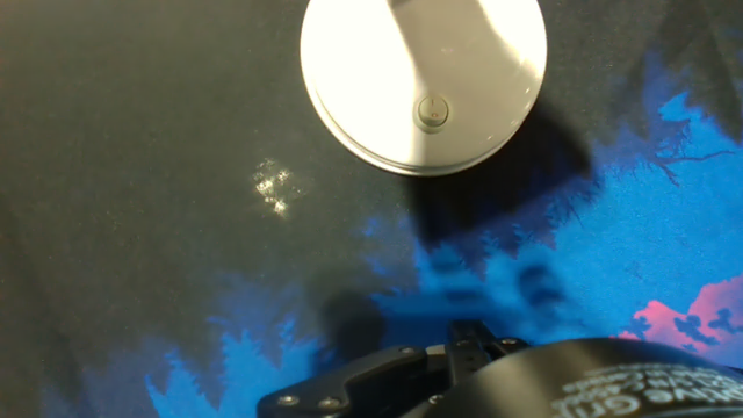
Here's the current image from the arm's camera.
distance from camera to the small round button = 28.8 centimeters
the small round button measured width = 1.7 centimeters
